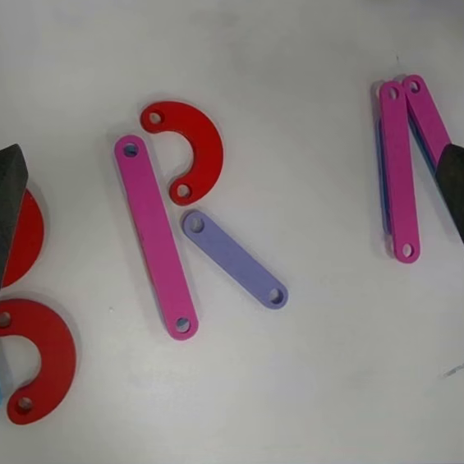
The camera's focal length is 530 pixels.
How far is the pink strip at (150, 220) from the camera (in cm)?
33.2
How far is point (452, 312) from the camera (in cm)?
38.7
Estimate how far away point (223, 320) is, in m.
0.34
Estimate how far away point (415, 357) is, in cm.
37.6
